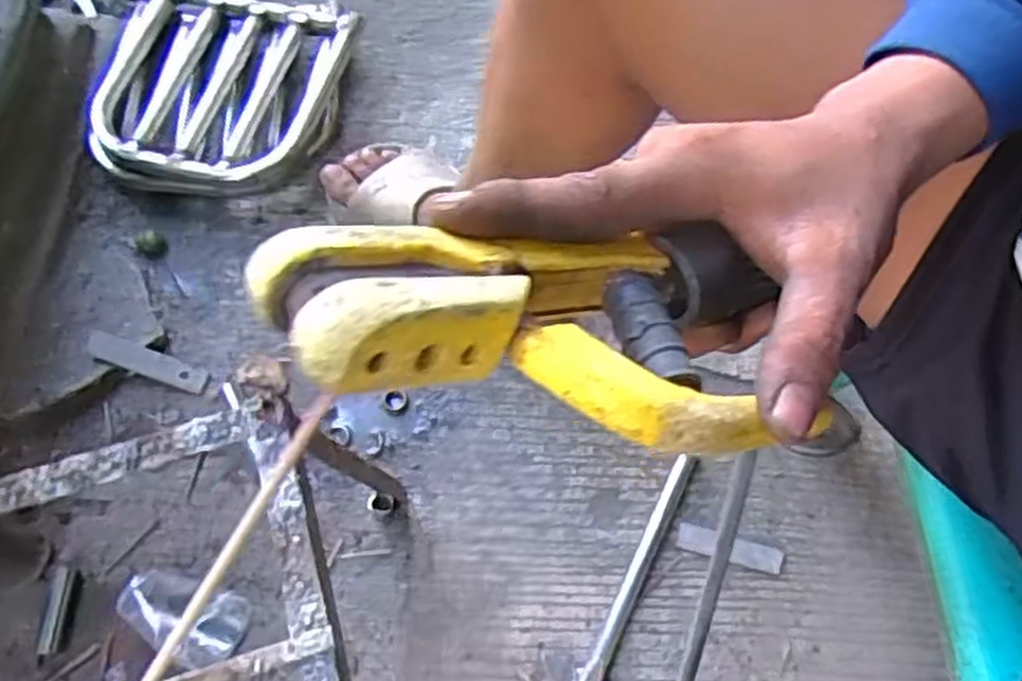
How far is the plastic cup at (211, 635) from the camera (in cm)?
74.4
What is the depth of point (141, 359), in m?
0.83
